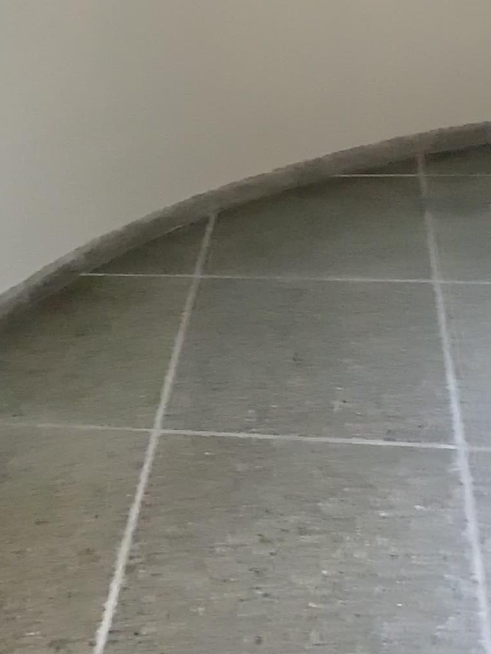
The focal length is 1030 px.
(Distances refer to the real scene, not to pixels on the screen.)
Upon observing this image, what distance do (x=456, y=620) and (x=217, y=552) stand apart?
0.46 meters

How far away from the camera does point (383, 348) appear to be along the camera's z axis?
2646 millimetres

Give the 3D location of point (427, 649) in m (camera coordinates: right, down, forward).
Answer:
(0.31, 0.56, 1.84)

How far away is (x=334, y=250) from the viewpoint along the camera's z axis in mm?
3092

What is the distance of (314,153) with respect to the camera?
3.52 metres

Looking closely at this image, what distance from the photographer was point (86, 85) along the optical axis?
112 inches

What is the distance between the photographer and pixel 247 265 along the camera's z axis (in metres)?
3.03

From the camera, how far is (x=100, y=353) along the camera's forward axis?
8.72 ft

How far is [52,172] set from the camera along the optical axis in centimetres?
286

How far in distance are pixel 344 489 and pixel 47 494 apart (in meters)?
0.63

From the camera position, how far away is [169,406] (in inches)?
96.8

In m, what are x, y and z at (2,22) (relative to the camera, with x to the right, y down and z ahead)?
(-0.61, -0.77, 2.54)

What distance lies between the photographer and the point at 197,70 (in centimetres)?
312

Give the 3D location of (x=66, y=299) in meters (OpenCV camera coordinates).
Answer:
(-0.51, -0.08, 2.89)
